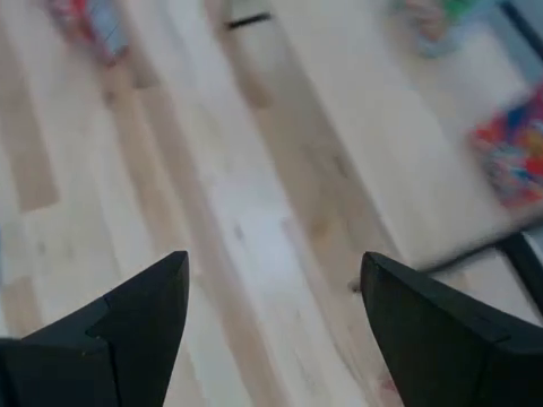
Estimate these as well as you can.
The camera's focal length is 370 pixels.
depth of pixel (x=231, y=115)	49 cm.
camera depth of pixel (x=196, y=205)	45 cm.
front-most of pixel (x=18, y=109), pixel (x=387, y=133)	Pixel (x=387, y=133).
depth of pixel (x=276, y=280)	43 cm.
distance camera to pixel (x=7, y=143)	44 cm.
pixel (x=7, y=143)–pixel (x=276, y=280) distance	39 cm.
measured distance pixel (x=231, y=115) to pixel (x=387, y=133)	23 cm.
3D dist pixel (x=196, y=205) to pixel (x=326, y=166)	18 cm.
